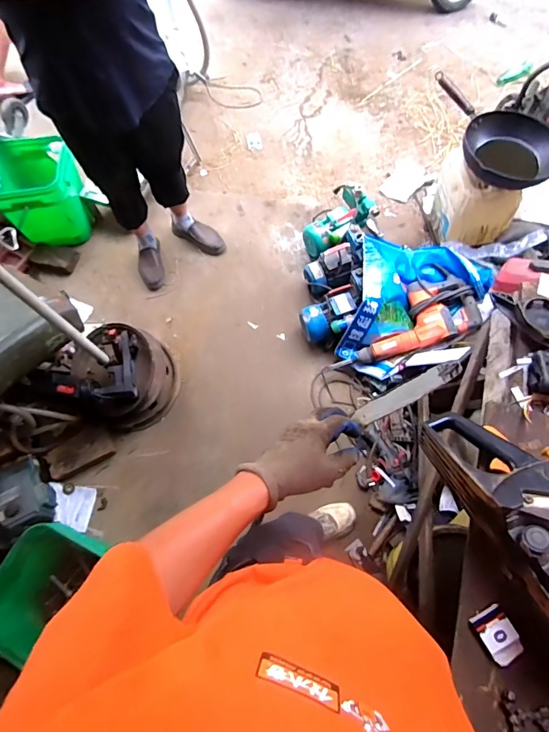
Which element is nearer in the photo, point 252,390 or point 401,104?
point 252,390

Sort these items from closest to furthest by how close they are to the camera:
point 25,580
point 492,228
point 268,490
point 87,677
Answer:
point 87,677, point 268,490, point 25,580, point 492,228

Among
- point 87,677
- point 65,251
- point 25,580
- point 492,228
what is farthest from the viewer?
point 65,251

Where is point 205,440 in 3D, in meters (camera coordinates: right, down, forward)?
(-0.255, 0.276, 1.600)

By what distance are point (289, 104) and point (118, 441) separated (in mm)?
2125

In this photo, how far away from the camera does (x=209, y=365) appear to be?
1.676m

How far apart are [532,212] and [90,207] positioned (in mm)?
1943

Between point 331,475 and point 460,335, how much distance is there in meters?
1.147

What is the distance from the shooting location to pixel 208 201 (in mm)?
1937

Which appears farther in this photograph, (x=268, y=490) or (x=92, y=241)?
(x=92, y=241)

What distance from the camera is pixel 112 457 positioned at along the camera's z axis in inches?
61.64

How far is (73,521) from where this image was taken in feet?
4.816

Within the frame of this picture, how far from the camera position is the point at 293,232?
1882 mm

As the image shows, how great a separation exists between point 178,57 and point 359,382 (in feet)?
5.642

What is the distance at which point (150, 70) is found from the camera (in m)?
1.086

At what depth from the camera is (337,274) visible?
165.6cm

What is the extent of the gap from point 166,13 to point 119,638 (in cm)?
271.0

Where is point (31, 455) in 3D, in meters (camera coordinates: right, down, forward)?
(-0.822, 0.304, 1.466)

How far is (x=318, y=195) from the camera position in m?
2.167

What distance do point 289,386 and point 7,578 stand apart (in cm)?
101.2

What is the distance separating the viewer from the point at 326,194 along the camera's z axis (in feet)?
7.081

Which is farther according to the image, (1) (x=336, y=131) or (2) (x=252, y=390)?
(1) (x=336, y=131)

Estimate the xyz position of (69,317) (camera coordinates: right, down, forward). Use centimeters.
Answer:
(-61.2, -14.4, 129.4)
